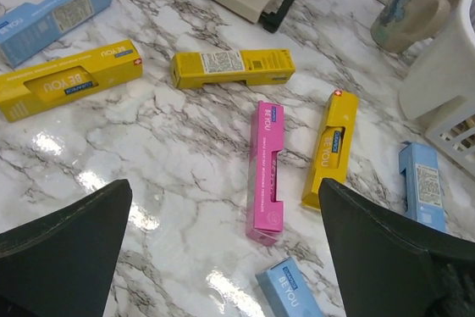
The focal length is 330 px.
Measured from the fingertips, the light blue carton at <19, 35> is 36 cm away.
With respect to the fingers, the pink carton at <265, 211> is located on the right.
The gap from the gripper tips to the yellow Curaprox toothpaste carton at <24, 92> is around 30 cm.
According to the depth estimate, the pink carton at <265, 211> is 35 cm from the camera.
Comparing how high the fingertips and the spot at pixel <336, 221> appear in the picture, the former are higher.
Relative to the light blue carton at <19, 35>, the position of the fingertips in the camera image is lower.
